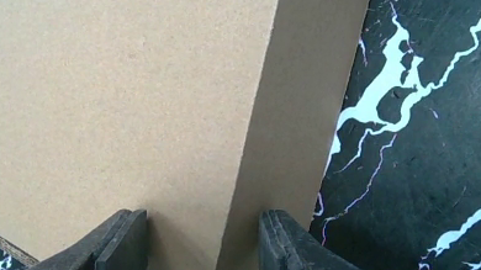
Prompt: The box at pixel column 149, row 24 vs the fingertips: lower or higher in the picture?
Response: In the picture, the box at pixel column 149, row 24 appears higher than the fingertips.

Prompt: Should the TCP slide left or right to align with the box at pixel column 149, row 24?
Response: Left, judging by the image.

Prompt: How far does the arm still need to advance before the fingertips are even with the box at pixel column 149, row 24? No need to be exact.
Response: The box at pixel column 149, row 24 is 5 centimetres ahead.

